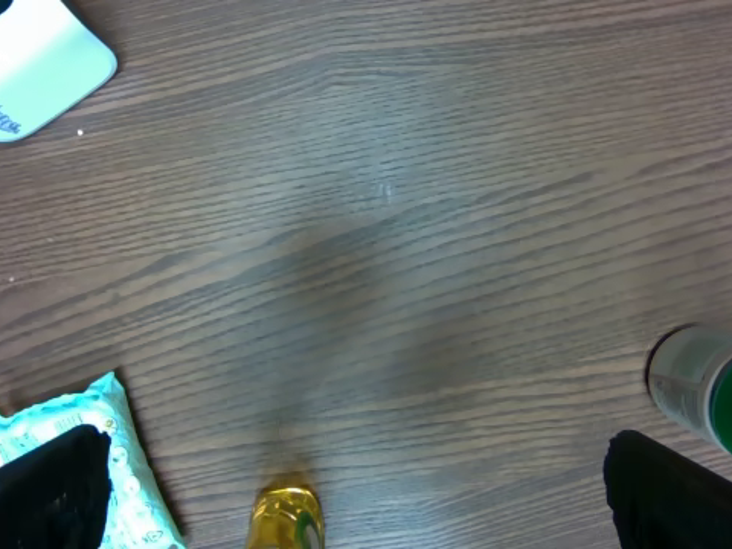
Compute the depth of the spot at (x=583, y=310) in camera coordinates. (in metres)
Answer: I'd estimate 0.319 metres.
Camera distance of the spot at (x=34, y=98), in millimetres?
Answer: Approximately 270 millimetres.
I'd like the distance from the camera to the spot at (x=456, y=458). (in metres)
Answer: Depth: 0.325 metres.
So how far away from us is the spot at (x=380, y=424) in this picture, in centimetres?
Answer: Its depth is about 32.1 centimetres.
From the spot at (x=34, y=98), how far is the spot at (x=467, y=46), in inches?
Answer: Roughly 9.9 inches.
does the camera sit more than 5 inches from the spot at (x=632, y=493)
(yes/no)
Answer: No.
